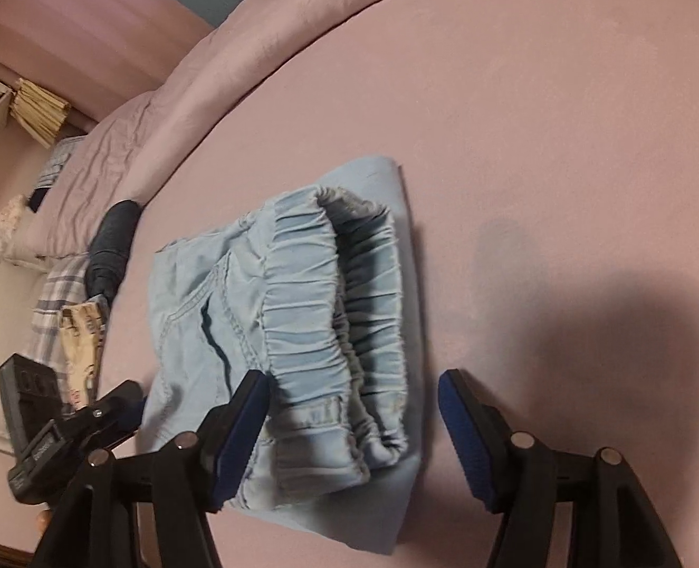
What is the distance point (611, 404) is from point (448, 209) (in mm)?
108

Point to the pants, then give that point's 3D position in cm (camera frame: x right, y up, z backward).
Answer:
(303, 291), at (-1.7, -0.3, -11.5)

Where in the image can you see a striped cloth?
(58, 291)

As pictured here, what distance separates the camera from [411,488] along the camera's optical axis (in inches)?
3.85

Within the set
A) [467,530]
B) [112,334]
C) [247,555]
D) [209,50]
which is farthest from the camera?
[209,50]

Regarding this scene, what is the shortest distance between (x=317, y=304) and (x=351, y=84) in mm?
219

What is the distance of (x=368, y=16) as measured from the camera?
284 millimetres

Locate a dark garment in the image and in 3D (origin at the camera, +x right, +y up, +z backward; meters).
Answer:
(112, 249), at (-0.462, 0.071, -0.505)

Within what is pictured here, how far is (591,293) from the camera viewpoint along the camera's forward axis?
0.309 feet

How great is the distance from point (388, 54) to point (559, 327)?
0.250 meters

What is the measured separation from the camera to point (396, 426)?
0.102m

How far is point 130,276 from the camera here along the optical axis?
0.474 meters

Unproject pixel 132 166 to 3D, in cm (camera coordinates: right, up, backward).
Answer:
(-47.3, 25.7, -55.4)

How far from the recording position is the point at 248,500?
0.105 meters

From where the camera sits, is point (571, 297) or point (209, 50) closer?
point (571, 297)

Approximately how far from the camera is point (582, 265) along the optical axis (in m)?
0.100

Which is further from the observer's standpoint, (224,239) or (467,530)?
(224,239)

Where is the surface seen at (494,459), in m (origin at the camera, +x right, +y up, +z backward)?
(0.034, -0.041, -0.062)

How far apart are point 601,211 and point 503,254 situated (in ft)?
0.159

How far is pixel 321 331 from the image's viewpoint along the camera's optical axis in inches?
4.27
